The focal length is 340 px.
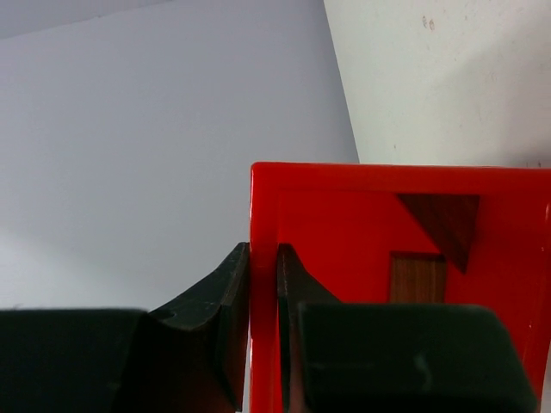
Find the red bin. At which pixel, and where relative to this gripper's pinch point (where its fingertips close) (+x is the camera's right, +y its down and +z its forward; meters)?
(387, 176), offset (0.046, -0.036, -0.031)

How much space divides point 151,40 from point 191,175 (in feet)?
0.765

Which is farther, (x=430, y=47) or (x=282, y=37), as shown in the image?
(x=282, y=37)

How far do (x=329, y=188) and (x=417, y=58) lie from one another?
20.5 cm

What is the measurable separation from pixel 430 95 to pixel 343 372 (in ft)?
0.884

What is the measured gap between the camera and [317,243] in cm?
17.5

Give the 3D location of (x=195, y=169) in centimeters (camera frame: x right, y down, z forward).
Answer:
(-14.9, -6.8, 58.0)

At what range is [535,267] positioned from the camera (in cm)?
13.0

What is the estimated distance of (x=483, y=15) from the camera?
0.180 meters

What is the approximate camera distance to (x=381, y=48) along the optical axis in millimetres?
333

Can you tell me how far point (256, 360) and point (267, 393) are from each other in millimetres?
15

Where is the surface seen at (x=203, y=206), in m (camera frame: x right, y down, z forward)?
(-0.135, -0.004, 0.586)

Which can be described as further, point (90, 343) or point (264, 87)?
point (264, 87)

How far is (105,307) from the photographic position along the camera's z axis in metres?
0.592

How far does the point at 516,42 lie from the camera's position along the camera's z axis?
6.34 inches

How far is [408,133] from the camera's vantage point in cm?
31.4

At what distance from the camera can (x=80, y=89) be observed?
56.3 centimetres

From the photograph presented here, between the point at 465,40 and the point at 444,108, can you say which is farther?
the point at 444,108
